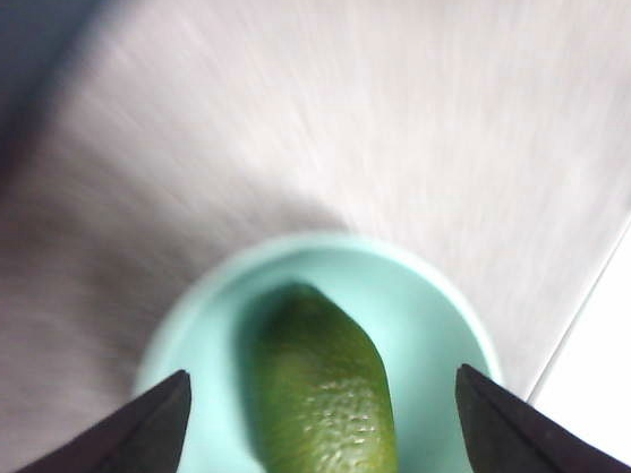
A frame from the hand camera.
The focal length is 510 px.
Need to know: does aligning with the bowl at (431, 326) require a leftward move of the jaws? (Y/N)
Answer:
N.
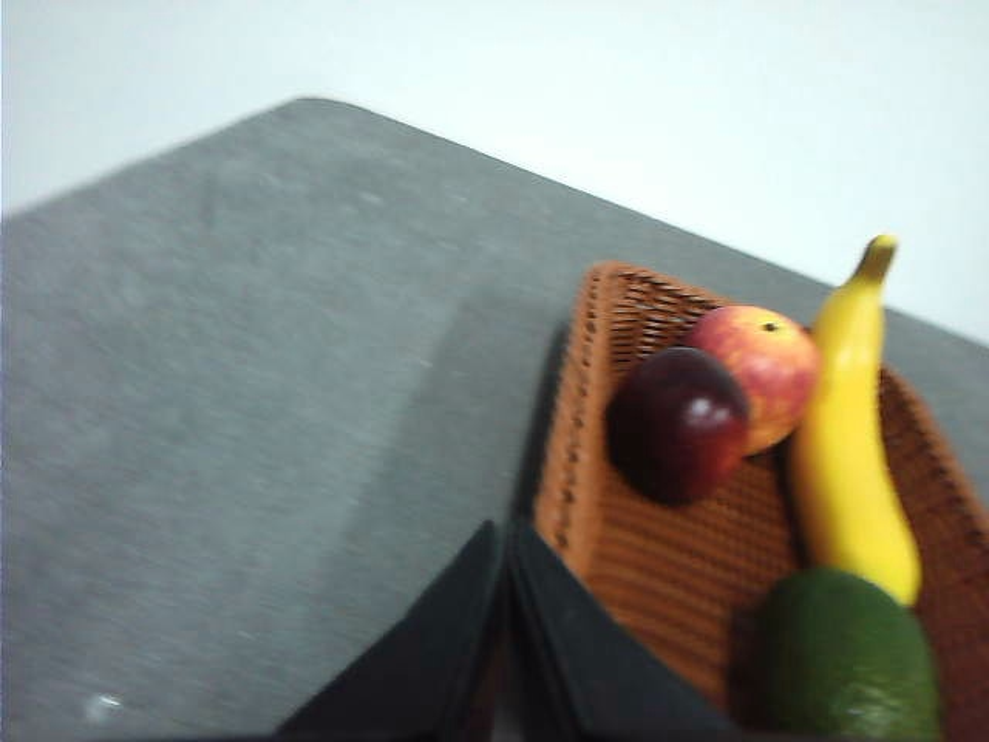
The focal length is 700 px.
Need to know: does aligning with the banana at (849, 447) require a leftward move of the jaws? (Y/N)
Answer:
N.
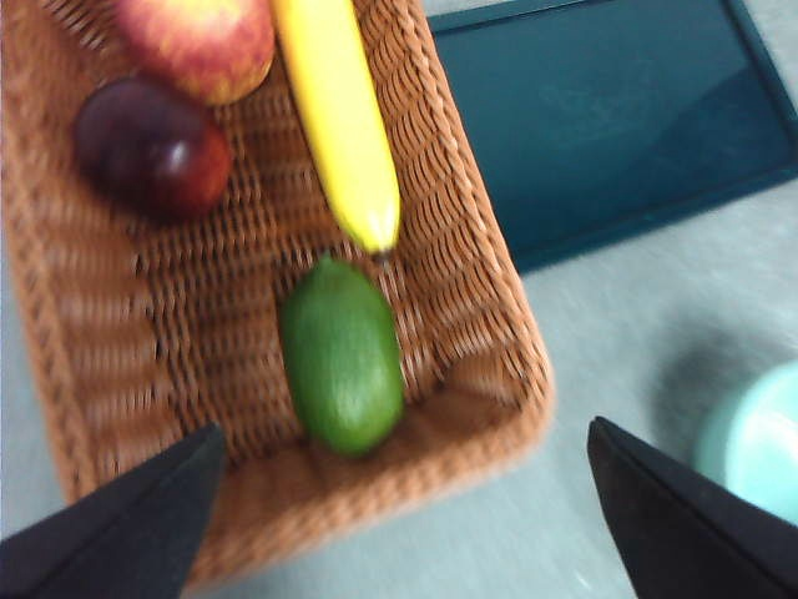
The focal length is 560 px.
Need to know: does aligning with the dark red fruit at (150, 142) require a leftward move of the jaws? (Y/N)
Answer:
Y.
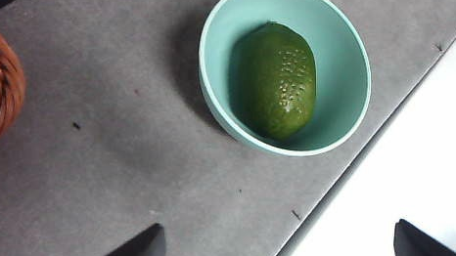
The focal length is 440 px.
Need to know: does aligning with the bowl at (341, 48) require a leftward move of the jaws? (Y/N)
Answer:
N.
